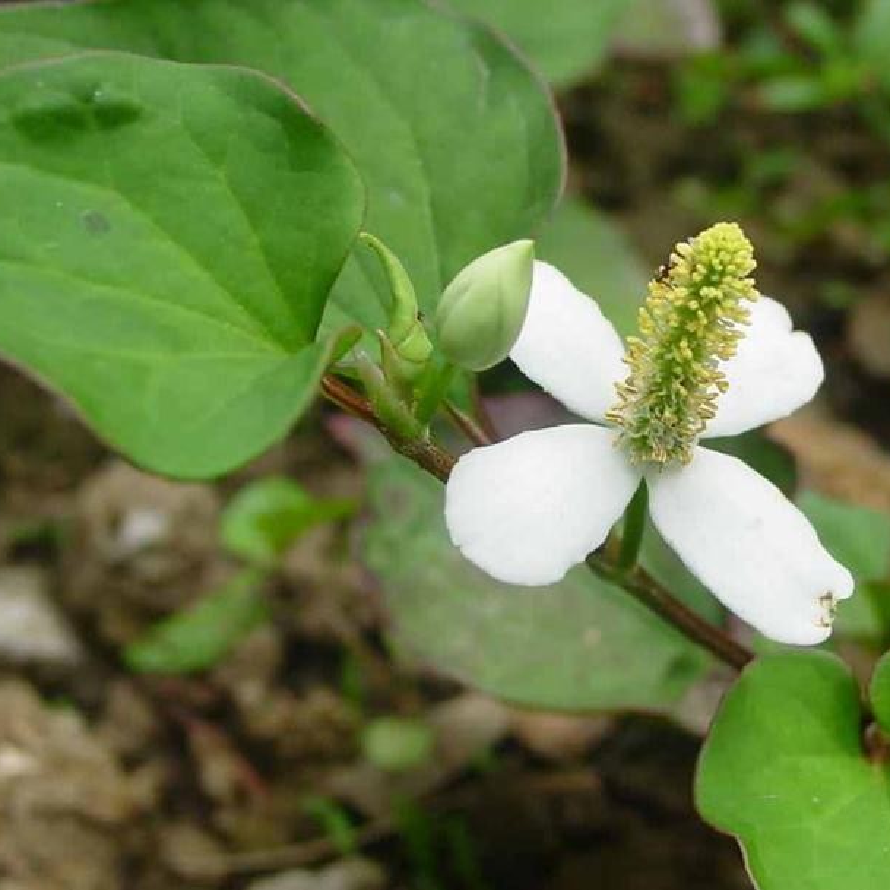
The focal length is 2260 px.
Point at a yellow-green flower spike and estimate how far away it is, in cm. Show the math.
Location: (686, 345)
Opposite edges: (642, 462), (729, 222)
Size in the image = √((729 - 642)² + (462 - 222)²) = 255 px
Actual size ≈ 1.9 cm
Depth = focal length · actual size / size in the image = 2260 · 1.9 / 255 = 16.8 cm
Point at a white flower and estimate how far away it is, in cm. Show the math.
Location: (687, 501)
Opposite edges: (474, 449), (854, 583)
Size in the image = √((854 - 474)² + (583 - 449)²) = 403 px
Actual size ≈ 3.1 cm
Depth = focal length · actual size / size in the image = 2260 · 3.1 / 403 = 17.4 cm
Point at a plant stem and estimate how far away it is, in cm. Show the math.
Location: (596, 558)
Opposite edges: (322, 383), (751, 658)
Size in the image = √((751 - 322)² + (658 - 383)²) = 510 px
Actual size ≈ 4.2 cm
Depth = focal length · actual size / size in the image = 2260 · 4.2 / 510 = 18.6 cm
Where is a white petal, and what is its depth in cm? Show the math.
Location: (748, 547)
Opposite edges: (668, 469), (830, 627)
Size in the image = √((830 - 668)² + (627 - 469)²) = 226 px
Actual size ≈ 1.7 cm
Depth = focal length · actual size / size in the image = 2260 · 1.7 / 226 = 17.0 cm
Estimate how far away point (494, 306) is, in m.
0.158
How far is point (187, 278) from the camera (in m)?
0.163
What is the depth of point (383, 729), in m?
0.246
